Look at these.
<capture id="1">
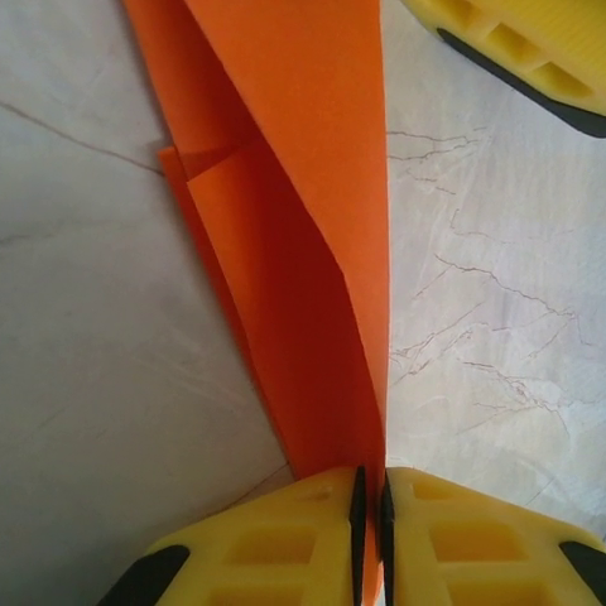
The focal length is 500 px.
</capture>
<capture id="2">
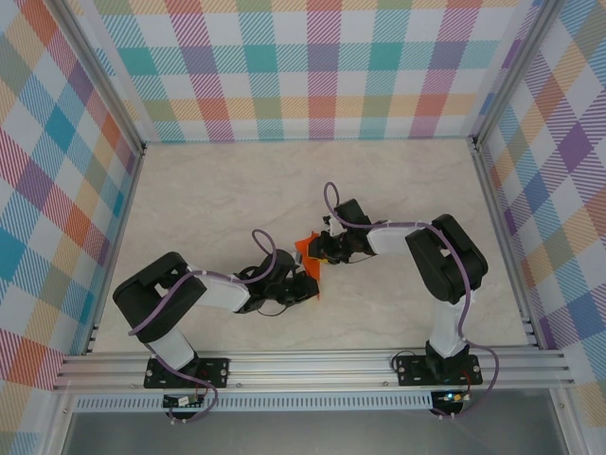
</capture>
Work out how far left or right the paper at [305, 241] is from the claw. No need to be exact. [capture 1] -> 1 cm to the left.
